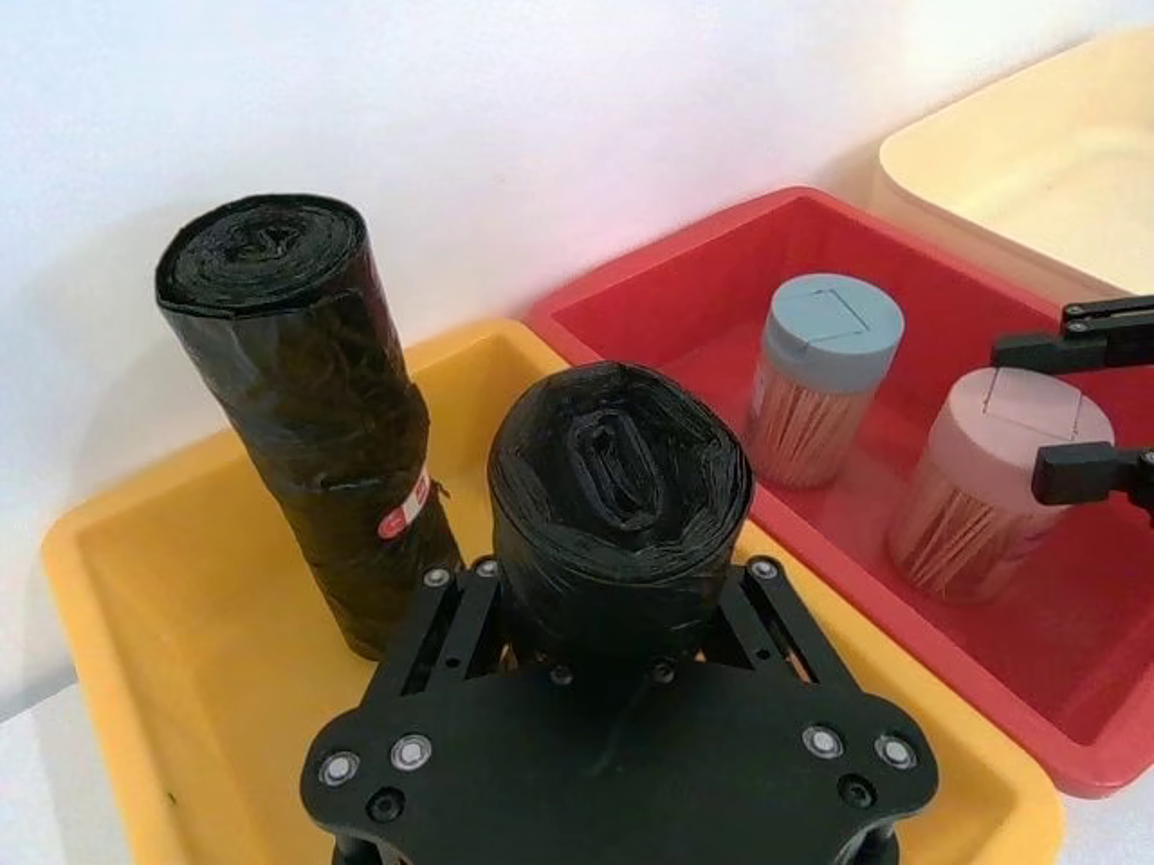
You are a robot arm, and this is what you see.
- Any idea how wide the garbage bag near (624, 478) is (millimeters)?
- 39 mm
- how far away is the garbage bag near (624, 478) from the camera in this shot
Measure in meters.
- 0.113 m
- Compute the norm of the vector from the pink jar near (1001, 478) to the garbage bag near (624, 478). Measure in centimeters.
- 17.5 cm
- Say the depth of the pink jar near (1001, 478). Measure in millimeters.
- 229 mm
